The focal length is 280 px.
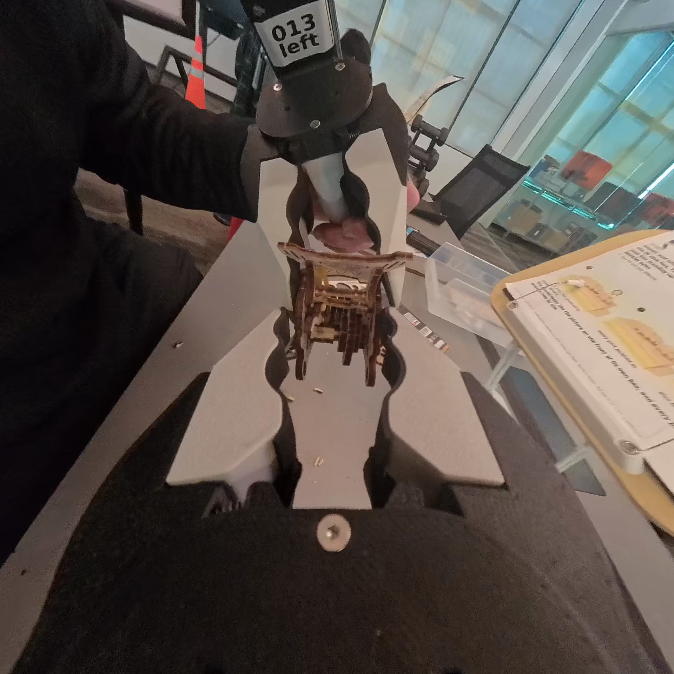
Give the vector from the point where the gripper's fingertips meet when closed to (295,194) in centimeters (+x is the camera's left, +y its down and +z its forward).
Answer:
(2.4, -6.8, 1.2)

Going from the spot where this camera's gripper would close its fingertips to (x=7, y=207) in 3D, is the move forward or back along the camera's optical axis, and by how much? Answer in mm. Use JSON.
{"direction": "forward", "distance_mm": 28}

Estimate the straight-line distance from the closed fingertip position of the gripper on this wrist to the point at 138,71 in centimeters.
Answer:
35.1

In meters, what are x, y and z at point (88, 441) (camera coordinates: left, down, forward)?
(0.229, 0.096, 0.261)

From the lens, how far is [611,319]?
32.6 centimetres

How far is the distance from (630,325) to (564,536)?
0.388 meters

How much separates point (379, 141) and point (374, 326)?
10.6 cm

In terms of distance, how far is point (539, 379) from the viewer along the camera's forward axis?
2.058ft

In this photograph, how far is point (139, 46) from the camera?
131.75 inches

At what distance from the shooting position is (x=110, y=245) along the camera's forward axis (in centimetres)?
38.4

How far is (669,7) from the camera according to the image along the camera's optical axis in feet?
9.182

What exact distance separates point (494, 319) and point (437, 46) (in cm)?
503.7

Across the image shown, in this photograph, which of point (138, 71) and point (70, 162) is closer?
point (70, 162)

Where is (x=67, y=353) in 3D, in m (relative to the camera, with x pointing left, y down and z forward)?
(0.227, 0.014, 0.238)

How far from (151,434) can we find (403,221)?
0.141m

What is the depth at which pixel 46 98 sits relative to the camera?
195mm

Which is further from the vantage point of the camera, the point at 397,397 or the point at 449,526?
the point at 397,397

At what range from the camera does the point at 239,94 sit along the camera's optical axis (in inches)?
68.69

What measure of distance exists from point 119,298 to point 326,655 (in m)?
0.390

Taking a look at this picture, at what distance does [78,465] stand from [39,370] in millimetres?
85

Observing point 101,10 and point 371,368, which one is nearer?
point 371,368

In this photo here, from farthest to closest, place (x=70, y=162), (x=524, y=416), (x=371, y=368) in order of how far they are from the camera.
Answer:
(x=524, y=416)
(x=70, y=162)
(x=371, y=368)

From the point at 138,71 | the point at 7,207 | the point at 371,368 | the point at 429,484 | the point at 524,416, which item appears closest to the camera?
the point at 429,484

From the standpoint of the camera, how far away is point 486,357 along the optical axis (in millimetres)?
608

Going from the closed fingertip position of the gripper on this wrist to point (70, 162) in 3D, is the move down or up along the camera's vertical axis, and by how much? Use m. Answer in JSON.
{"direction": "up", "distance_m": 0.123}

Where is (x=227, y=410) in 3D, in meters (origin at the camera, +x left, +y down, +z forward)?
(0.030, 0.020, 0.077)

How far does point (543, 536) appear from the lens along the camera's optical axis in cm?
5.3
